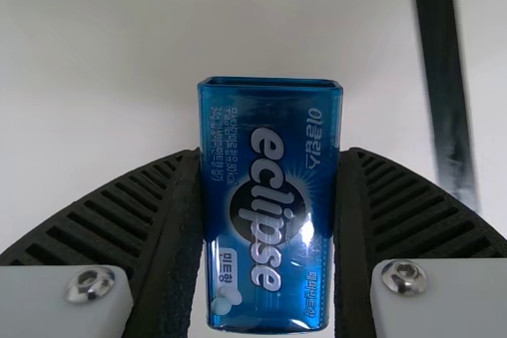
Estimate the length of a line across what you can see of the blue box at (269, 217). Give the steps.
Physical size ≈ 7.3 cm
Edges: (269, 78), (269, 333)
Size in pixels = 333 − 78 = 255 px
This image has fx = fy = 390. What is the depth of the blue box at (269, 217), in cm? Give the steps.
Distance = focal length × physical size / size in pixels = 390 × 7.3 / 255 = 11.2 cm
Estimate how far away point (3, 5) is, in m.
0.163
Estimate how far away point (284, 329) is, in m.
0.114
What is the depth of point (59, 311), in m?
0.057
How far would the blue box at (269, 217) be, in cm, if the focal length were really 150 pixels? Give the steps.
Distance = focal length × physical size / size in pixels = 150 × 7.3 / 255 = 4.3 cm
